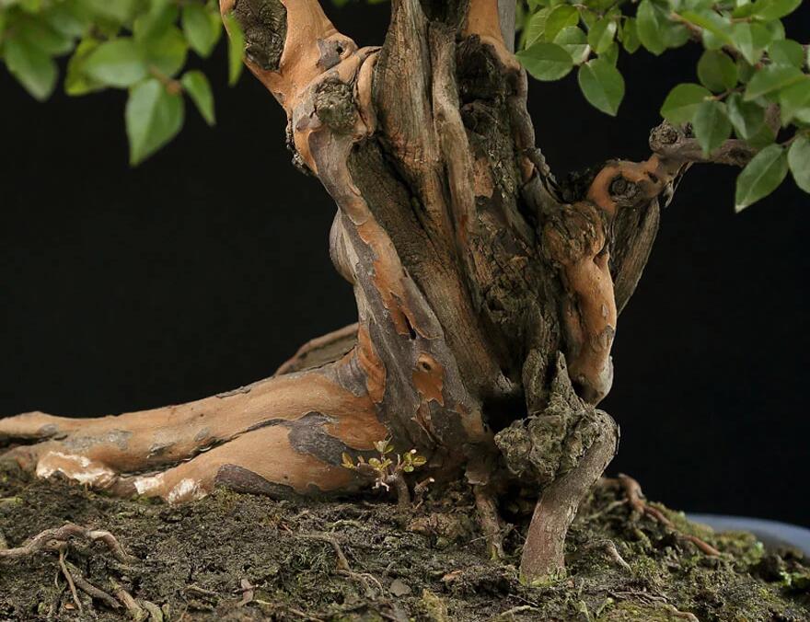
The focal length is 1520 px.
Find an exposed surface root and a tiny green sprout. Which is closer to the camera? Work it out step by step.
Exposed surface root: pixel (657, 513), depth: about 48.7 cm
Tiny green sprout: pixel (389, 470), depth: about 44.1 cm
Depths: 44.1 < 48.7
Closer: tiny green sprout
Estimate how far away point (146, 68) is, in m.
0.277
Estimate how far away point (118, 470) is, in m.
0.465
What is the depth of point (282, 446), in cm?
44.6
